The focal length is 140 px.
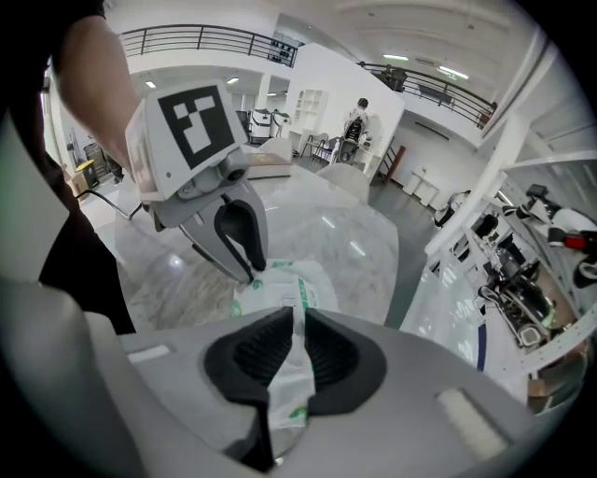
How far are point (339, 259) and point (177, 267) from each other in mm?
299

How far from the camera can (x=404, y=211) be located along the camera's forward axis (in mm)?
2898

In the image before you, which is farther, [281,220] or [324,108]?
[324,108]

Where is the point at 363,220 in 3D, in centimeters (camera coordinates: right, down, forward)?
(20.3, -5.3, 41.2)

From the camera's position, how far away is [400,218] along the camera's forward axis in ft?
8.321

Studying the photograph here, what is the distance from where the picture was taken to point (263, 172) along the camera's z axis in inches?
17.80

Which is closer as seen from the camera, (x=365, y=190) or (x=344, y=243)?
(x=344, y=243)

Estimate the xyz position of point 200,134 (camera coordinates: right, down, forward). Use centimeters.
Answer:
(-7.1, -7.5, 7.6)

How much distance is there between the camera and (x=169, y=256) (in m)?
0.201

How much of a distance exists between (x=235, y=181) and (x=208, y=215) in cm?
4.4

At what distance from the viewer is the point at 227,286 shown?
194 millimetres

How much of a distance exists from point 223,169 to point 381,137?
3.782 meters

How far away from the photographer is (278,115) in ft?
12.347

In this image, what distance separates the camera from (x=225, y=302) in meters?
0.177

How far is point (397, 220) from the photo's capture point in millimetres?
2434

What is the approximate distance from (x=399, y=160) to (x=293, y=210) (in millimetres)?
5204

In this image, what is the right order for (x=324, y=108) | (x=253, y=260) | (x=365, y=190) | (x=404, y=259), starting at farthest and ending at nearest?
1. (x=324, y=108)
2. (x=404, y=259)
3. (x=365, y=190)
4. (x=253, y=260)

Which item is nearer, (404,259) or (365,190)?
(365,190)

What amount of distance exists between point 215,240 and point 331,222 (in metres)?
0.295

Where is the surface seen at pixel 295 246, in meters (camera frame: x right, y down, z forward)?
(-0.006, 0.016, 0.280)

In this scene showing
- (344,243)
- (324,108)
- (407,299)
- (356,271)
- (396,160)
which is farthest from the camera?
(396,160)

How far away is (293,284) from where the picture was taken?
0.166 meters

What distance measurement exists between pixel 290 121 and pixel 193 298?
216.41 inches
